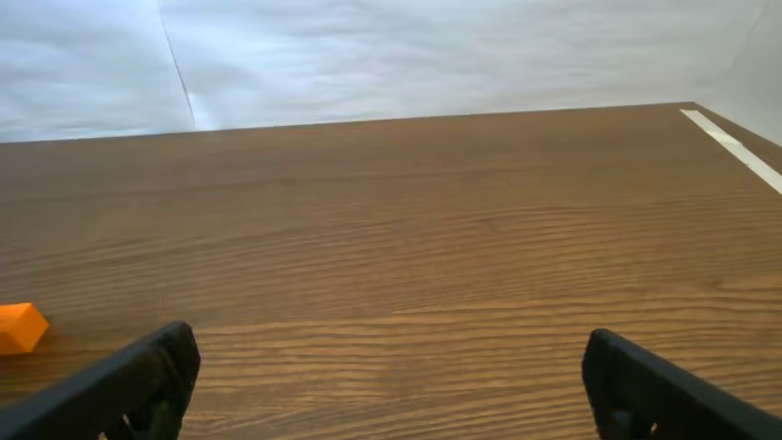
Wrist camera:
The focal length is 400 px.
Prompt: Operator question: is the orange cube to the gripper's left in this view?
Response: yes

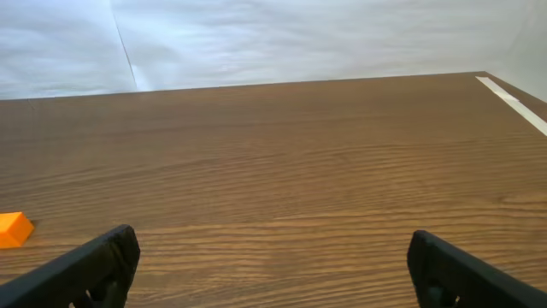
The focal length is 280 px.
Prompt: Operator question: is the orange cube to the gripper's left in this view?
Response: yes

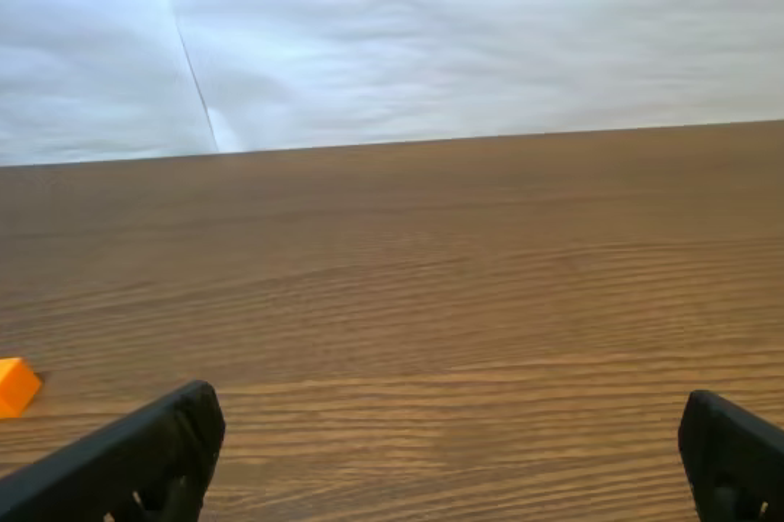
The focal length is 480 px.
Prompt: Operator question: is the orange cube to the gripper's left in this view?
Response: yes

